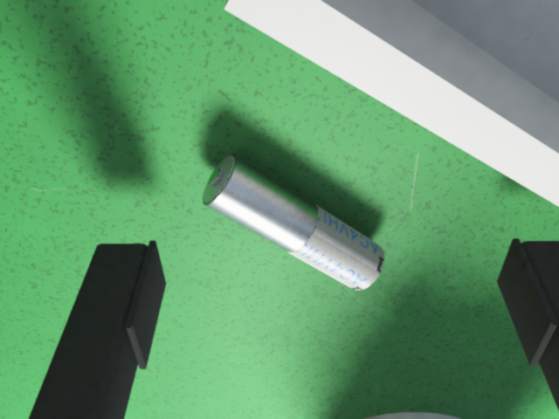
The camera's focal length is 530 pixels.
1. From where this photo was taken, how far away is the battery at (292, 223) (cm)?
12.8
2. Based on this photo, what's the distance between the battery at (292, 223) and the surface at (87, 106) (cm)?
5.4
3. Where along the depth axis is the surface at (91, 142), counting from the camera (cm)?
12.9
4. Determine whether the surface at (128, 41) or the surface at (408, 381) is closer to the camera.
surface at (128, 41)
